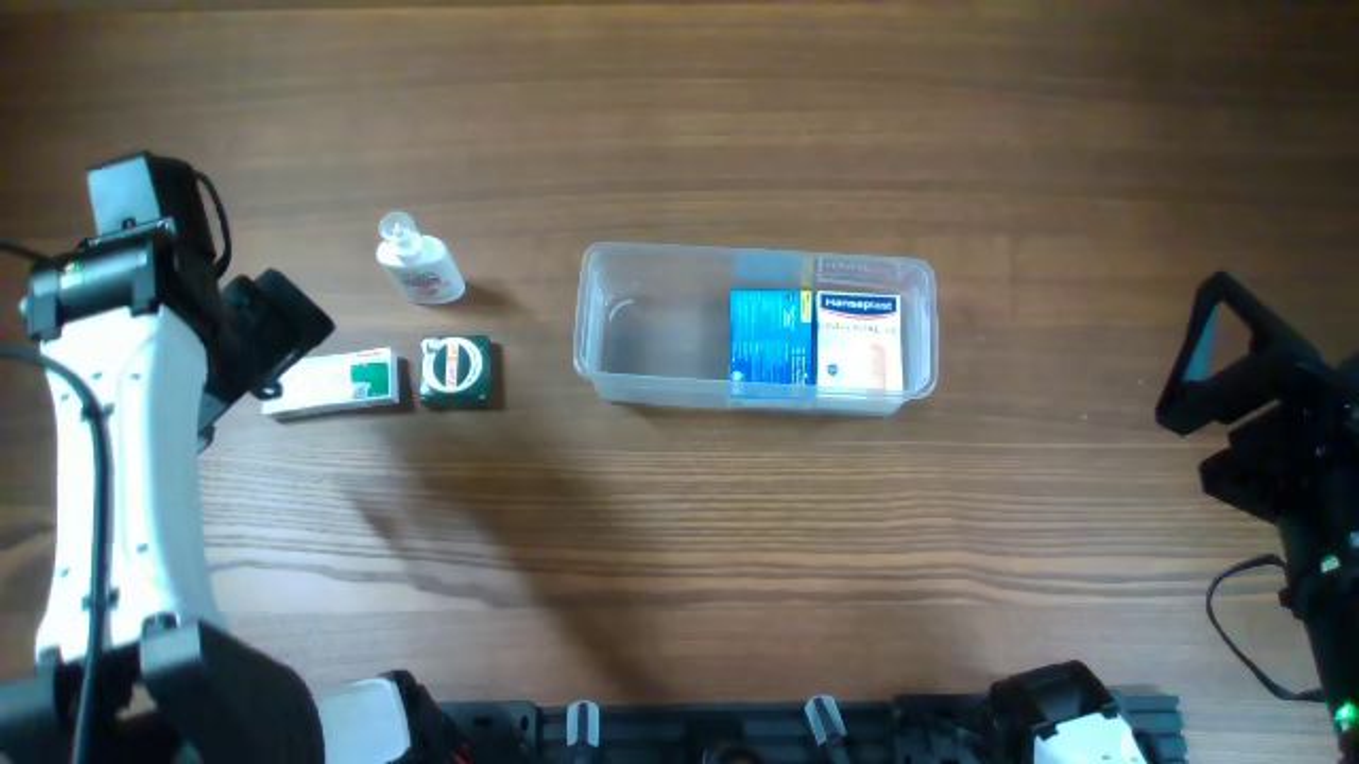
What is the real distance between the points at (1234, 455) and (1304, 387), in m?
0.038
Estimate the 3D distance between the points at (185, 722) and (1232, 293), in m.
0.488
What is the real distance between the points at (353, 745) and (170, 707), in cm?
21.6
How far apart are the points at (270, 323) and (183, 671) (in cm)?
34.9
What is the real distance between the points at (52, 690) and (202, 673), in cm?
6.0
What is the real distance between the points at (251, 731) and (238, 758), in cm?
1.8
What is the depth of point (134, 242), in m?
0.507
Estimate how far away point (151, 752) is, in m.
0.433
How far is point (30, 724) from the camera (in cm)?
38.4
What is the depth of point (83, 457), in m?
0.445
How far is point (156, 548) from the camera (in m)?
0.423
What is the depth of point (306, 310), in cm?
71.3
